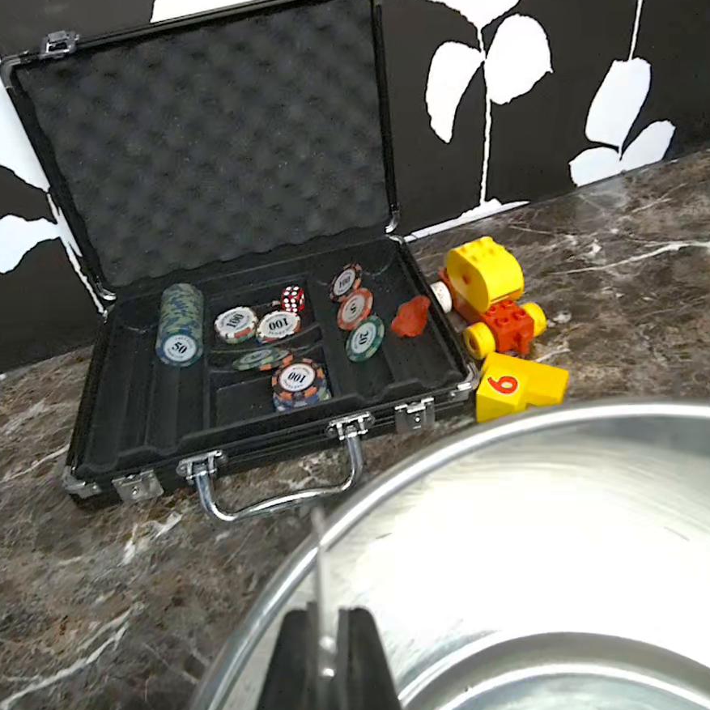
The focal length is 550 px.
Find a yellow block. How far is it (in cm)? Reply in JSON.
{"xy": [481, 265], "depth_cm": 42.2}
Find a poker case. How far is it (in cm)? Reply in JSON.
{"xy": [206, 127], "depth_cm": 46.4}
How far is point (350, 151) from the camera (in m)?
0.50
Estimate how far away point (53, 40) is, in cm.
40.4
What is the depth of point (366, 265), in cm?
52.0
